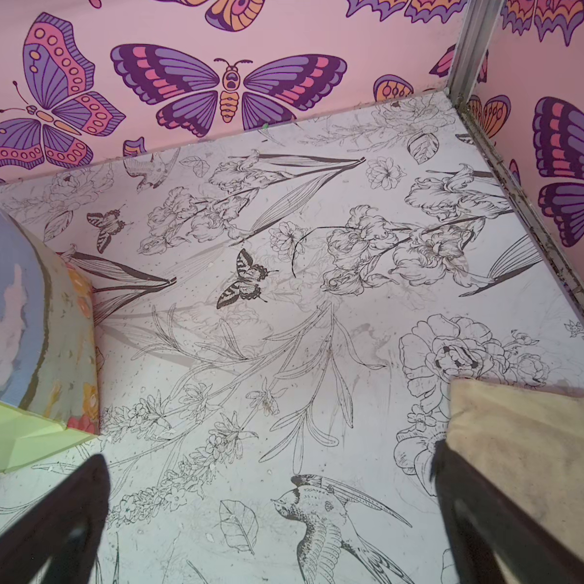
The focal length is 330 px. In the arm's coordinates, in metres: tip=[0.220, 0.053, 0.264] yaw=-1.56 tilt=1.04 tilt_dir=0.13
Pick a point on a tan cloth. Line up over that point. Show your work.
Tan cloth: at (537, 439)
Spot straight below the gripper: (325, 500)
Offset right in the picture ≈ 0.191 m
Offset up in the picture ≈ 0.044 m
Picture right, in the arm's axes = (cos(yaw), sin(yaw)) = (cos(-1.56), sin(-1.56)) = (0.011, -1.000)
Picture up, in the arm's axes = (-sin(yaw), cos(yaw)) = (1.000, 0.011)
Move = offset right · picture right + offset up · picture up = 0.191 · (0.011, -1.000) + 0.044 · (1.000, 0.011) = (0.046, -0.191) m
Target = tip + move = (0.220, 0.053) + (0.046, -0.191) = (0.266, -0.138) m
Length of the move = √(0.046² + (-0.191)²) = 0.196 m
Lined up already (within 0.02 m)? 0.196 ≥ 0.02, so no
